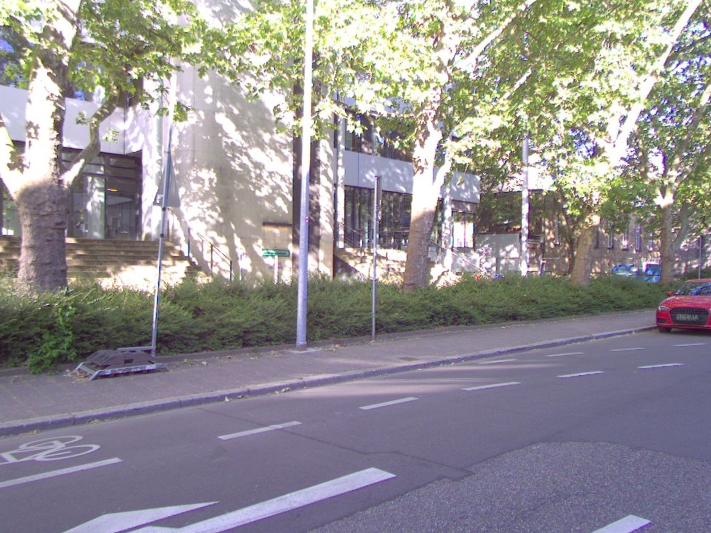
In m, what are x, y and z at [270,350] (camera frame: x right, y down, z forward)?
(-1.47, 1.38, 10.07)

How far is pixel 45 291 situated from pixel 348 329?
19.0 ft

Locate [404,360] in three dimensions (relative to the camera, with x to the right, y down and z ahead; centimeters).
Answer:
(80, 150, 999)

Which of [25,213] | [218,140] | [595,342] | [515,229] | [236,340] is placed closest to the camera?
[25,213]

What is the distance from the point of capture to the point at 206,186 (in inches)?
735

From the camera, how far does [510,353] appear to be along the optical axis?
11.6 metres

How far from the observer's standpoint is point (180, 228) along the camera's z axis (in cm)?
1866

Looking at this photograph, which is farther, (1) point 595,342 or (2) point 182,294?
(1) point 595,342

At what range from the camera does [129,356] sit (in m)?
7.71

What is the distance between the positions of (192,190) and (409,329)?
928cm

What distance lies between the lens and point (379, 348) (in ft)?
35.7

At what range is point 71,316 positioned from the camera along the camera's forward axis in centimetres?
770

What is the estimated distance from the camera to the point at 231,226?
19091 millimetres

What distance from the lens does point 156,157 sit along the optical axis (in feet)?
59.5

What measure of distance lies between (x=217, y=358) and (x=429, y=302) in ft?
19.4

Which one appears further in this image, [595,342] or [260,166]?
[260,166]

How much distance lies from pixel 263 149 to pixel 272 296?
9.57 metres

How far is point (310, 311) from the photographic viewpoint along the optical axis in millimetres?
11761

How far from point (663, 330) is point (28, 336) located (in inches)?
610

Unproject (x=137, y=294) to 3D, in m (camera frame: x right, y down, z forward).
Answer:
(-3.53, 0.44, 9.27)

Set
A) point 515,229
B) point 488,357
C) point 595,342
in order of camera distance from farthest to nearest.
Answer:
point 515,229 > point 595,342 > point 488,357

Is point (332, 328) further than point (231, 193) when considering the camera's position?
No

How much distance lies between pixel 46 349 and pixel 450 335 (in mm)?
8205
